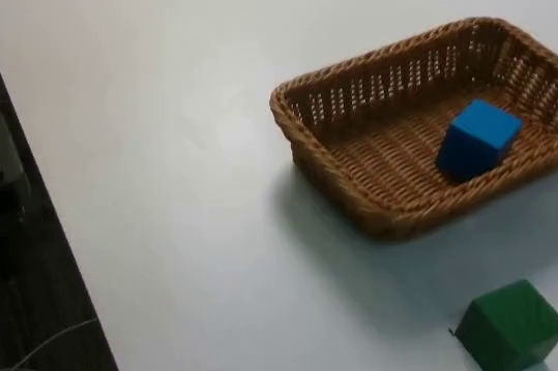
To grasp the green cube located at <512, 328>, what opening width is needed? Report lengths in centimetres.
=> 6.8
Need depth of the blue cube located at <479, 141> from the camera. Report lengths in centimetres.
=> 55.4
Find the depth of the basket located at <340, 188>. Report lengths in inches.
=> 20.2
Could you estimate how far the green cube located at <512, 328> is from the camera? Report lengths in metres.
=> 0.449
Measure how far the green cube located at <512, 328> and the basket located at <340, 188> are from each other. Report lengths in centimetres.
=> 16.8
